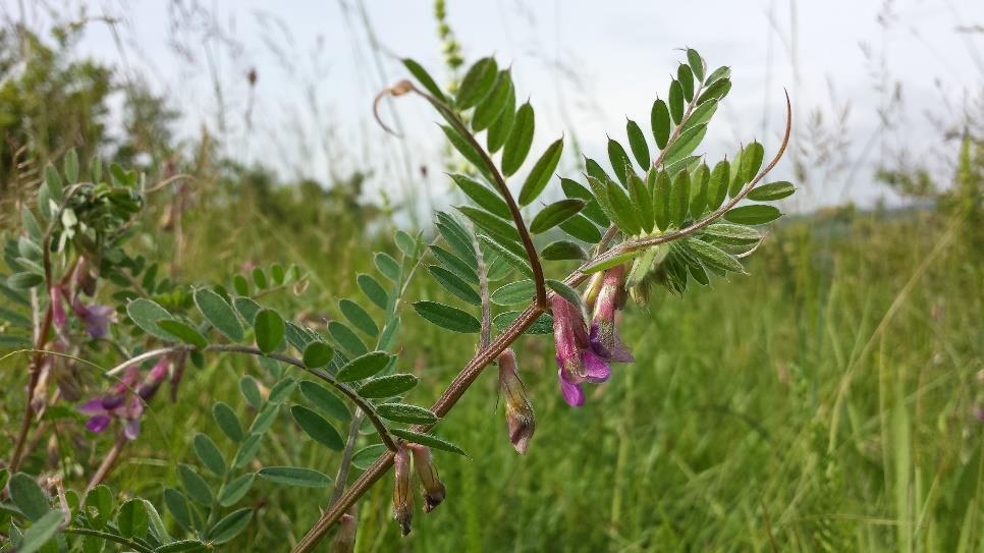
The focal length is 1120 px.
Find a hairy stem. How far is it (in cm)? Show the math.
Pixel: (281, 358)
Edge pixels: (114, 367), (395, 442)
Size in the image = sqrt((395 - 114)^2 + (442 - 367)^2) = 291 px
True size: about 4.8 cm
Distance = focal length * true size / size in the image = 1120 * 4.8 / 291 = 18.5 cm
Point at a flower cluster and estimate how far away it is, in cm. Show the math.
Pixel: (586, 344)
Edge pixels: (569, 404), (609, 269)
Size in the image = sqrt((609 - 569)^2 + (404 - 269)^2) = 141 px
True size: about 2.4 cm
Distance = focal length * true size / size in the image = 1120 * 2.4 / 141 = 19.1 cm
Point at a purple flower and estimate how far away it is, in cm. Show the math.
Pixel: (575, 352)
Edge pixels: (560, 296), (583, 404)
Size in the image = sqrt((583 - 560)^2 + (404 - 296)^2) = 110 px
True size: about 1.9 cm
Distance = focal length * true size / size in the image = 1120 * 1.9 / 110 = 19.3 cm
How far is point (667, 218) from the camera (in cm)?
18.5
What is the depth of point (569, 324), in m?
0.187
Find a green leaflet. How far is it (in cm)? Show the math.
Pixel: (518, 140)
Edge pixels: (507, 175), (529, 103)
Size in the image = sqrt((529 - 507)^2 + (175 - 103)^2) = 75 px
True size: about 1.2 cm
Distance = focal length * true size / size in the image = 1120 * 1.2 / 75 = 17.9 cm
